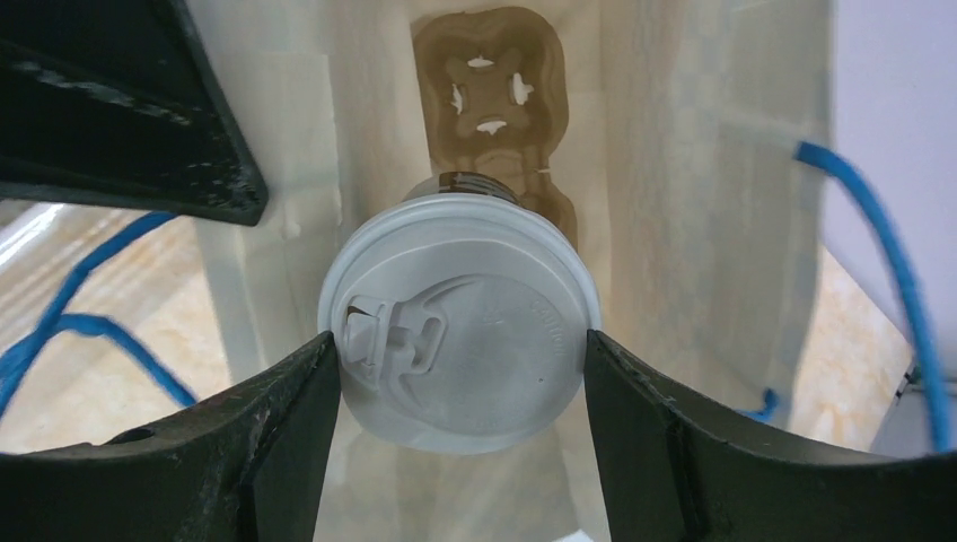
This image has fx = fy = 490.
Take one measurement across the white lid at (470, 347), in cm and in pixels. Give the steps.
Actual span ≈ 8.1 cm
Opposite edges: (418, 199), (506, 447)
Span in pixels = √((506 − 418)² + (447 − 199)²) = 263 px
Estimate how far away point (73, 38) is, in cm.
9.2
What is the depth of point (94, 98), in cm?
9.9
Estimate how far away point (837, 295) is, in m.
0.60
